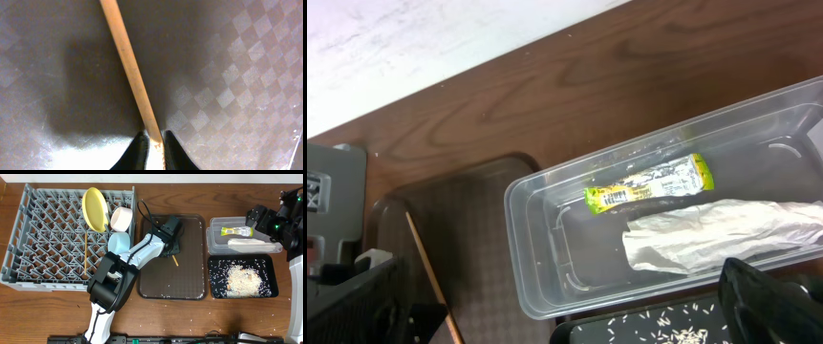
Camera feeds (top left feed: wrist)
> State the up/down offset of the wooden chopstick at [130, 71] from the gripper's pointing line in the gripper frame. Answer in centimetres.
4.1 cm up
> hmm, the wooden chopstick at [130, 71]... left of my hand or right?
left
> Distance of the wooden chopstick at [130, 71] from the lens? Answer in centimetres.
~8.6 cm
